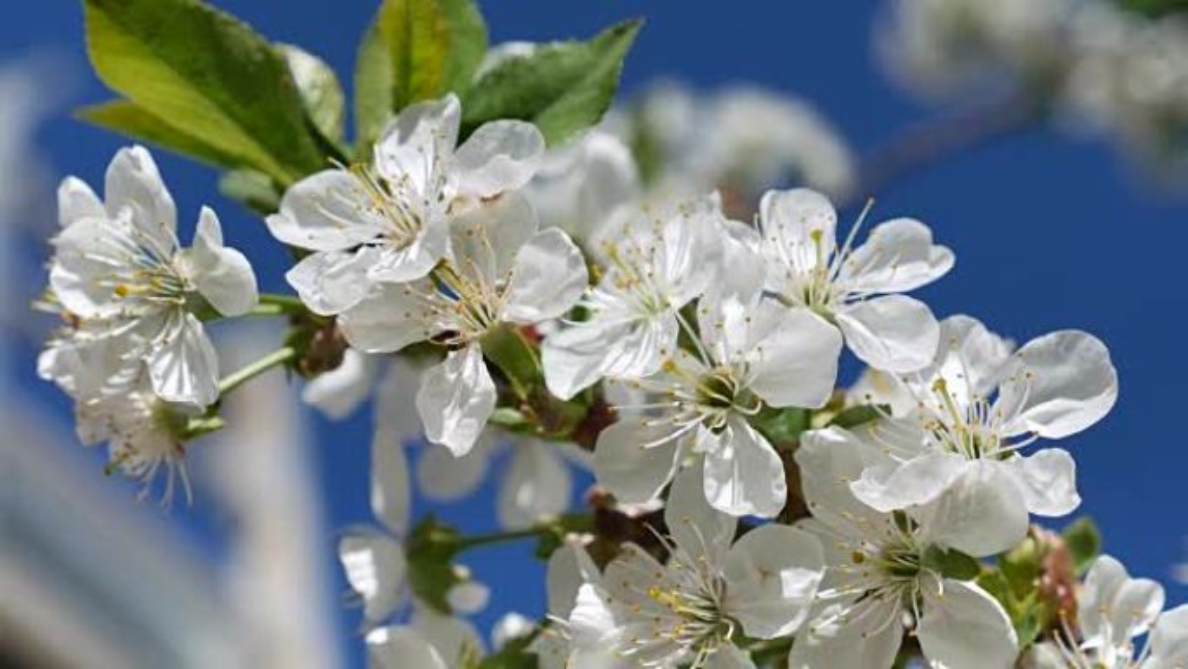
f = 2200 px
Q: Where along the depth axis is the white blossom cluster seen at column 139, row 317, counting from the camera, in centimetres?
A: 23.6 cm
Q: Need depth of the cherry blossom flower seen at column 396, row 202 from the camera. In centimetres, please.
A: 23.0 cm
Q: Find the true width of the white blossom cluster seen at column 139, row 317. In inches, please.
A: 0.9 in
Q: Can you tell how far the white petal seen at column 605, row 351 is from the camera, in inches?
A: 8.6 in
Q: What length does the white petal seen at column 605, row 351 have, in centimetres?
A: 1.4 cm
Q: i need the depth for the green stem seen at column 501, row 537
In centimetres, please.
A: 25.4 cm
